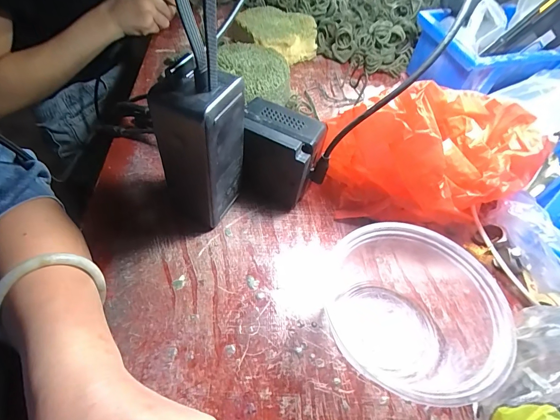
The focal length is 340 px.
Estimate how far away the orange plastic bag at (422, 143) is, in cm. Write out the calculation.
Endpoints: (334, 147), (545, 162)
True span ≈ 18.2 cm
Span in pixels = √((545 - 334)² + (162 - 147)²) = 212 px
Distance from the camera = focal length · true span / span in pixels = 340 · 18.2 / 212 = 29.2 cm
